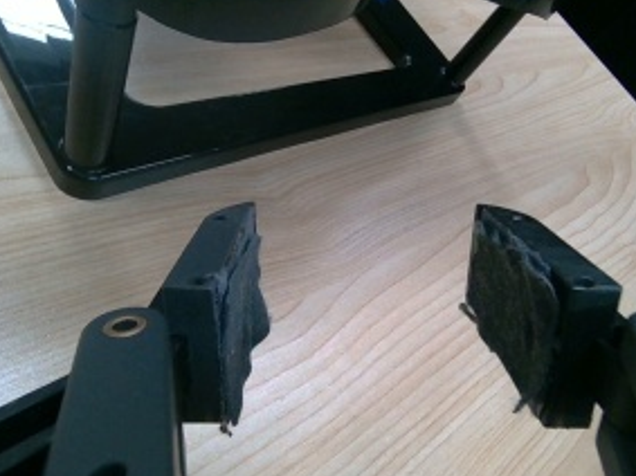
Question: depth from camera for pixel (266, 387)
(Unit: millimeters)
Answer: 179 mm

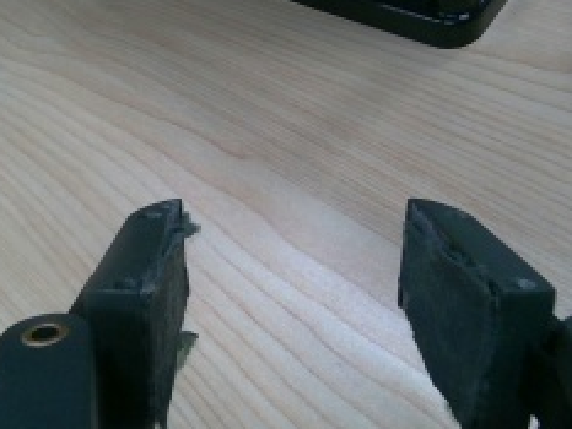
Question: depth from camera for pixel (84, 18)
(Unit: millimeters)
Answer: 281 mm

